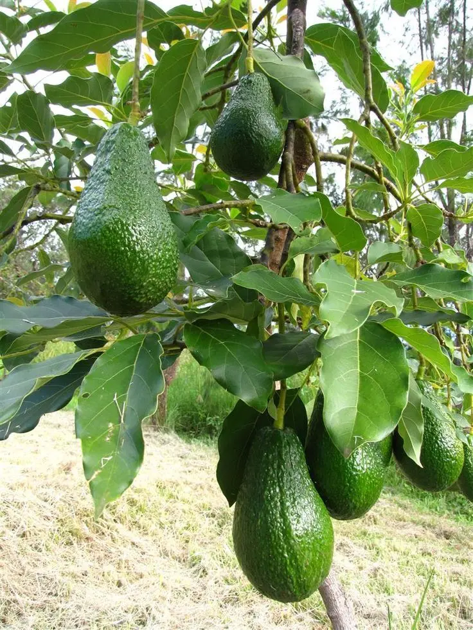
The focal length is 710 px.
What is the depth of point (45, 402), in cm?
60.2
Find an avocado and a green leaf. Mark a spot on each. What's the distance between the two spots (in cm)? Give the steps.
Avocado: pixel (123, 228), depth ≈ 52.2 cm
Green leaf: pixel (117, 413), depth ≈ 50.8 cm
Gap in the image plane ≈ 13.4 cm
Depth gap = 52.2 − 50.8 = 1.4 cm
Total distance = √(gap in the image plane² + depth gap²) = √(13.4² + 1.4²) = 13.5 cm
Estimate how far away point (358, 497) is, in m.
0.60
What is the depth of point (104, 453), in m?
0.49
